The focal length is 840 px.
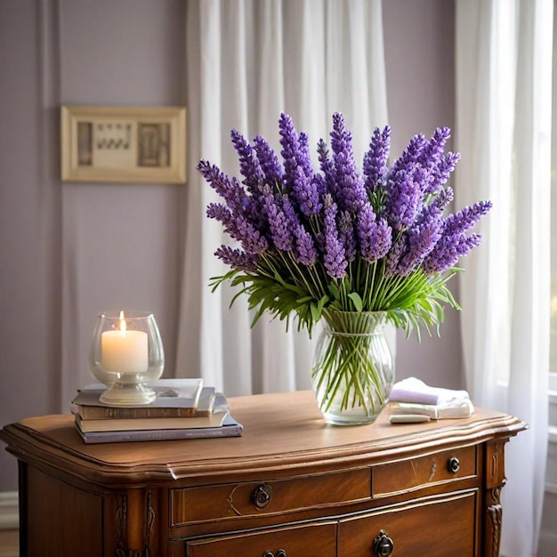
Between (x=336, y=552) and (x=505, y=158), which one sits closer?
(x=336, y=552)

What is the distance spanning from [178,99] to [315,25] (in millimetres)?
576

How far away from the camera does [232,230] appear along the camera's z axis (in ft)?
6.21

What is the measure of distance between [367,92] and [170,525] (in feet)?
6.54

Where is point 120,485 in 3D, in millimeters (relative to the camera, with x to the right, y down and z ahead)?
(-301, 395, 1608)

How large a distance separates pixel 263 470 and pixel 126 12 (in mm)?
1993

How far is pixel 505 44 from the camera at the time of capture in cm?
302

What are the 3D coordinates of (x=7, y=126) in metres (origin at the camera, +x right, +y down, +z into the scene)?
(-0.97, -0.55, 3.03)

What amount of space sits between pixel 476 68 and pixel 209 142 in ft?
3.34

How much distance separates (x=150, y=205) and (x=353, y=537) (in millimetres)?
1627

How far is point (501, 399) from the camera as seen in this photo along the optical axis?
9.96ft

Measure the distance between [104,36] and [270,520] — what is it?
1.99 meters

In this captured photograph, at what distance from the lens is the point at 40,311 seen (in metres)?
3.09

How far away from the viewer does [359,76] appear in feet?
10.3

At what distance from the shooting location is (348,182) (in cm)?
186

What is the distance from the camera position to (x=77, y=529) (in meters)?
1.75

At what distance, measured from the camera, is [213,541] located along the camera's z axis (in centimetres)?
173

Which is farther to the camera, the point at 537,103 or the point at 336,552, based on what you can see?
the point at 537,103

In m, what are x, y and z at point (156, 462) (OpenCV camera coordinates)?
(-0.24, 0.36, 1.66)

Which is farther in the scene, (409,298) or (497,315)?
(497,315)

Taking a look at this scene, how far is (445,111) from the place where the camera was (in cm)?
334
